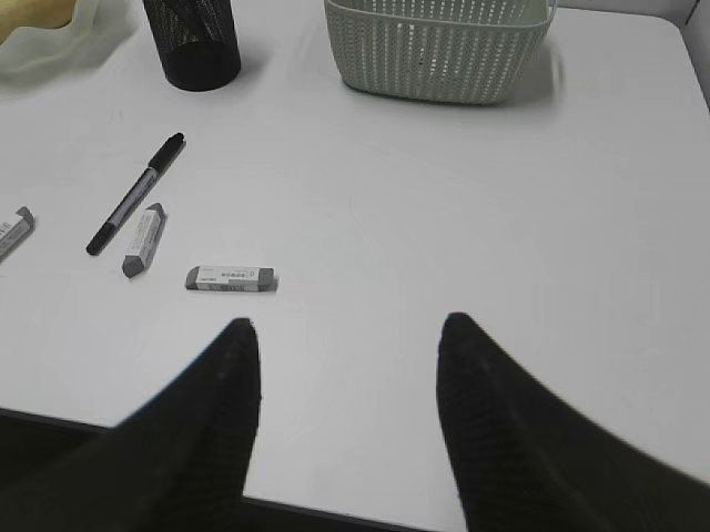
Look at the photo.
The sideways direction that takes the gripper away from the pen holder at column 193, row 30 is right.
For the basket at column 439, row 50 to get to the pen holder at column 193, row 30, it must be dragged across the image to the left.
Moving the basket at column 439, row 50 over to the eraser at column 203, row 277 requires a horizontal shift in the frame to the left.
